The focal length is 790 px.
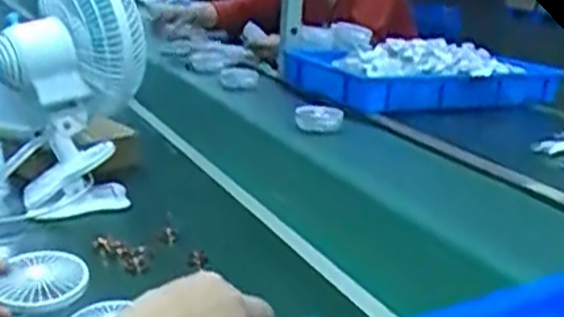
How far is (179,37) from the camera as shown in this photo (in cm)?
252.7

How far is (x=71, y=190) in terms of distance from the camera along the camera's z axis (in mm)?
1044

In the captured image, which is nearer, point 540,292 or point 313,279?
point 540,292

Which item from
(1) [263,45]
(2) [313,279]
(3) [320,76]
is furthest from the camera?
(1) [263,45]

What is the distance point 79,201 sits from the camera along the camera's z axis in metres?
1.054

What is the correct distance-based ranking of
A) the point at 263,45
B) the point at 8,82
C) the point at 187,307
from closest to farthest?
the point at 187,307, the point at 8,82, the point at 263,45

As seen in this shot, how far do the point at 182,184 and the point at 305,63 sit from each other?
71.7cm

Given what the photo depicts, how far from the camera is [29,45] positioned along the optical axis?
104.7 cm

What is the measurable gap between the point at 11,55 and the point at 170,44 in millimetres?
1527

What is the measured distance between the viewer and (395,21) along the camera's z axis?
2.212m

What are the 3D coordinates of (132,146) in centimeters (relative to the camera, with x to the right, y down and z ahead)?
(-24.0, -1.9, 125.9)

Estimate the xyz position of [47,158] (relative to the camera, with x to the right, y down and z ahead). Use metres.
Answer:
(-0.322, 0.000, 1.076)

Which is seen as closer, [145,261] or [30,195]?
[145,261]

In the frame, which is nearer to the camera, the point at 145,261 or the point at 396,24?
the point at 145,261

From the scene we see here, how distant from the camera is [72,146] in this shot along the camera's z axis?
1065 millimetres

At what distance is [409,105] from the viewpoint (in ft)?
5.380

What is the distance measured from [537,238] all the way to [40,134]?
97.8 centimetres

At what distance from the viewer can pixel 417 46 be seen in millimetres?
1794

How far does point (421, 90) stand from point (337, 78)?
181 mm

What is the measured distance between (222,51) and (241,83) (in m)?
0.380

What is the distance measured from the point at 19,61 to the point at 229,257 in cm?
40.5

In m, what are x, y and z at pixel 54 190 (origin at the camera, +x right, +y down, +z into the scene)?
(-0.301, 0.042, 1.035)

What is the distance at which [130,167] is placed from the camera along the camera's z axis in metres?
1.235
